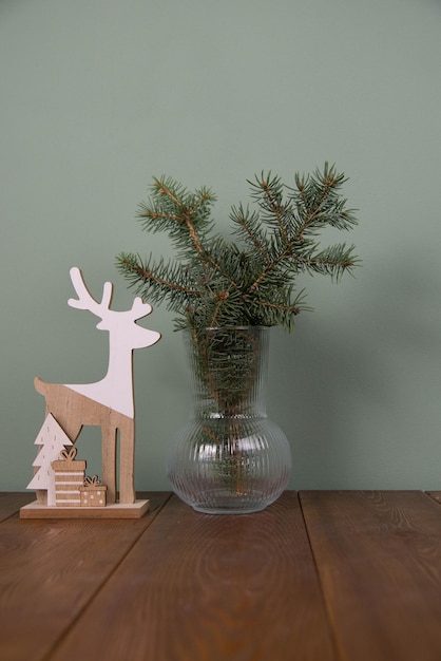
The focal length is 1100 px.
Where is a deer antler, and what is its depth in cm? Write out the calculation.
Pixel: (87, 296)
Endpoints: (70, 272), (108, 310)
Apparent size = √((108 - 70)² + (310 - 272)²) = 54 px
Real size ≈ 5.9 cm
Distance from the camera = focal length × real size / apparent size = 1100 × 5.9 / 54 = 120.2 cm
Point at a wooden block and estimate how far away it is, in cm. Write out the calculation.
Pixel: (85, 511)
Endpoints: (20, 512), (147, 510)
Apparent size = √((147 - 20)² + (512 - 510)²) = 127 px
Real size ≈ 13.4 cm
Distance from the camera = focal length × real size / apparent size = 1100 × 13.4 / 127 = 116.1 cm
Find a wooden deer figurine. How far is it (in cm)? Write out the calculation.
Pixel: (108, 390)
Endpoints: (108, 282), (108, 502)
Apparent size = 502 - 282 = 220 px
Real size ≈ 23.9 cm
Distance from the camera = focal length × real size / apparent size = 1100 × 23.9 / 220 = 119.5 cm
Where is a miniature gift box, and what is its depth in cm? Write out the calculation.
Pixel: (68, 478)
Endpoints: (68, 506), (71, 448)
Apparent size = √((71 - 68)² + (506 - 448)²) = 58 px
Real size ≈ 6.2 cm
Distance from the camera = focal length × real size / apparent size = 1100 × 6.2 / 58 = 117.6 cm
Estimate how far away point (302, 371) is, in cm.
135.2
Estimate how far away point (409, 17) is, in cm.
137.0
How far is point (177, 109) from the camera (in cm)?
138.0
